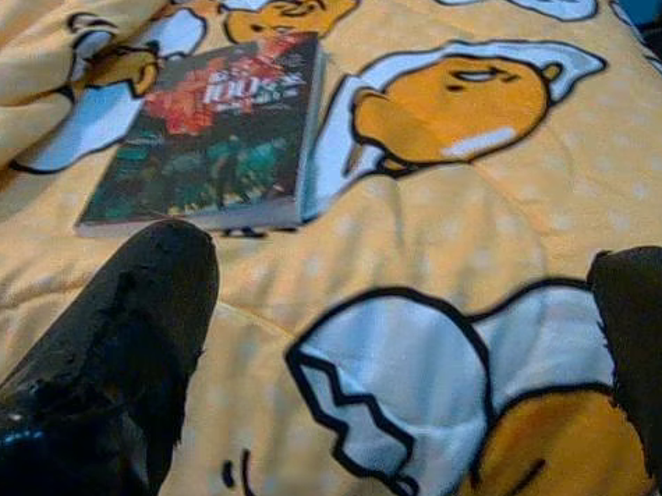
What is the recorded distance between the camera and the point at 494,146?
1.100ft

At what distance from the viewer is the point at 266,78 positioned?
0.42 m

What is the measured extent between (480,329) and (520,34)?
0.27 m

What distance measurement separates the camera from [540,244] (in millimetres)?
288

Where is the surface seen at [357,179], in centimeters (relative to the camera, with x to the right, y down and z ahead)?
(1.6, -4.1, 33.2)

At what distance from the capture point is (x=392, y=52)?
0.43 metres

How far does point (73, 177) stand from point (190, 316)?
0.34 m

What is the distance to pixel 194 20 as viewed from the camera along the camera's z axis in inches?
21.79

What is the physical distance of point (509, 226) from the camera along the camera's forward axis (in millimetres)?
296

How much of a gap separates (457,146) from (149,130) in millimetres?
221

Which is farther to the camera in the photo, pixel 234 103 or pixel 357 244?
pixel 234 103

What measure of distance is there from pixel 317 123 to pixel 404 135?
6.1 centimetres

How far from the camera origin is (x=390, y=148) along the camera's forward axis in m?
0.34

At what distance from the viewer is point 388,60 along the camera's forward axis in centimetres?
42.0

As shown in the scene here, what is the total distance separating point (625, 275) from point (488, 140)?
26.4cm

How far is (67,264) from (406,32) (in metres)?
0.31

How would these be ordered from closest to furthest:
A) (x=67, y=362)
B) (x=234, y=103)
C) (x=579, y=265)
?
(x=67, y=362) → (x=579, y=265) → (x=234, y=103)

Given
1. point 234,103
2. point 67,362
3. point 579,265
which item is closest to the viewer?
point 67,362

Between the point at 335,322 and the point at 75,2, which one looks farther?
the point at 75,2

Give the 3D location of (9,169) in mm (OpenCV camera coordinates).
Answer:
(-225, -56, 405)

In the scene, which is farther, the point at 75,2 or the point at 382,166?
the point at 75,2

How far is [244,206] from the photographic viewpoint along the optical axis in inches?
13.06

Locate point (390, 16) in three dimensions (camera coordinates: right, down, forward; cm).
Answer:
(5.2, -20.3, 48.1)
